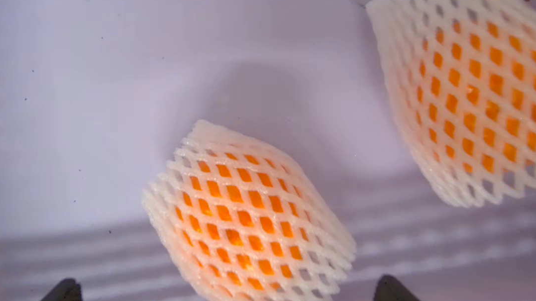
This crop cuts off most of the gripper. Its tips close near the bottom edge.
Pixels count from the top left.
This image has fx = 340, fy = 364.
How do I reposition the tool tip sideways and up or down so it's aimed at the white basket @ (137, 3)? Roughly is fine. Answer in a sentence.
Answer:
The lateral and vertical move bringing the gripper in line with the white basket is 57 millimeters to the left and 49 millimeters up.
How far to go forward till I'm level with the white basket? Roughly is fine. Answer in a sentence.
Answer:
Depth-wise, along the approach, the white basket lies in front of the fingers by 144 millimeters.
